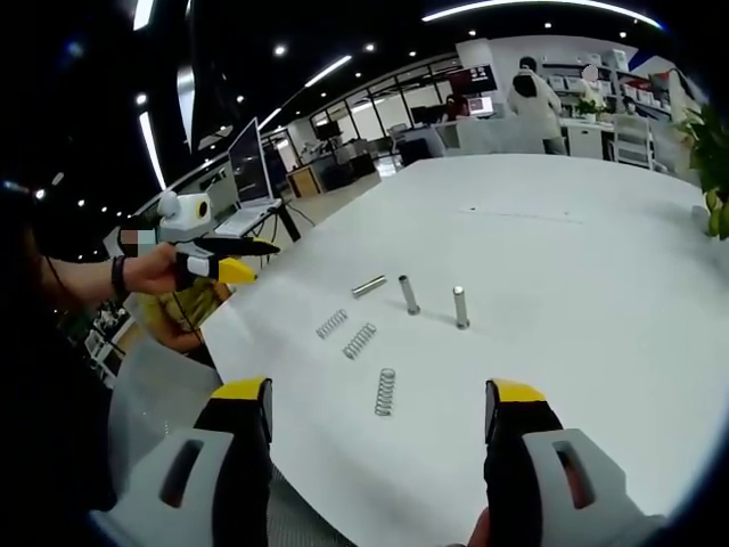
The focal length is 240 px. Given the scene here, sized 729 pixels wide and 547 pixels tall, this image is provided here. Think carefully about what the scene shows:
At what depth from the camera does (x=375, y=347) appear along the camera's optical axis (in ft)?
0.978

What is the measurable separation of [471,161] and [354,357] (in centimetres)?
92.6

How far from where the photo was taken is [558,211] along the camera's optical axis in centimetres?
39.0

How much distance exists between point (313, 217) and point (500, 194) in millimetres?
3326

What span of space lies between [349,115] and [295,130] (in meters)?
1.388

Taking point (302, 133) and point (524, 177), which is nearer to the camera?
point (524, 177)

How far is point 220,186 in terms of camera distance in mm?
4353

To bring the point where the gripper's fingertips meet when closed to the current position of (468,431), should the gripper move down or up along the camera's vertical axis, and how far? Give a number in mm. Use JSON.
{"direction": "down", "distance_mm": 77}

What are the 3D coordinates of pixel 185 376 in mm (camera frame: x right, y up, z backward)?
(-320, -165, -289)

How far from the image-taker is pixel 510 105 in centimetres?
162.1

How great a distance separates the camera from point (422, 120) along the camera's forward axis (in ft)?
14.537

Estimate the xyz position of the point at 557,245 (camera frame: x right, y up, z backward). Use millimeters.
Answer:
(305, 55, -316)

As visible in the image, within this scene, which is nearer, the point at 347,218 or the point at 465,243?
the point at 465,243

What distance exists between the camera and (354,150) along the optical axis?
478.8 cm

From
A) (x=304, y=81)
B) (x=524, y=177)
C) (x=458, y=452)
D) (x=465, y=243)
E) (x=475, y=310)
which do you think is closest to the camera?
(x=458, y=452)

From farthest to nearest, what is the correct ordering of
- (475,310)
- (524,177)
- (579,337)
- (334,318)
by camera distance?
(524,177) > (334,318) > (475,310) > (579,337)

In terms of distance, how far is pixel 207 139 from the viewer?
3.844 m

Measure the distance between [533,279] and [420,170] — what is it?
2.674ft

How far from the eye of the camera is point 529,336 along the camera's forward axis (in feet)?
0.744

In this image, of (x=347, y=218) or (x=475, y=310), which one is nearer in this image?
(x=475, y=310)

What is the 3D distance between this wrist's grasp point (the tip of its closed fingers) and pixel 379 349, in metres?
0.170

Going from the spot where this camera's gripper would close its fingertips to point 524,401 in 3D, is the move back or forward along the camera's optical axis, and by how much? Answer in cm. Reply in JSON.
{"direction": "back", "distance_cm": 5.9}

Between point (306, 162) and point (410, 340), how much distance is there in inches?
212.23

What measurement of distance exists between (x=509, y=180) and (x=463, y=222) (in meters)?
0.290

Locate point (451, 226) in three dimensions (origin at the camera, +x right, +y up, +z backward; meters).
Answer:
(0.160, 0.109, -0.477)

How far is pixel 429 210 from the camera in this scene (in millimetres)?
576

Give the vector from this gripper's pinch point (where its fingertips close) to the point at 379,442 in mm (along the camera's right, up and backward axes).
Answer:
(1, -97, -70)
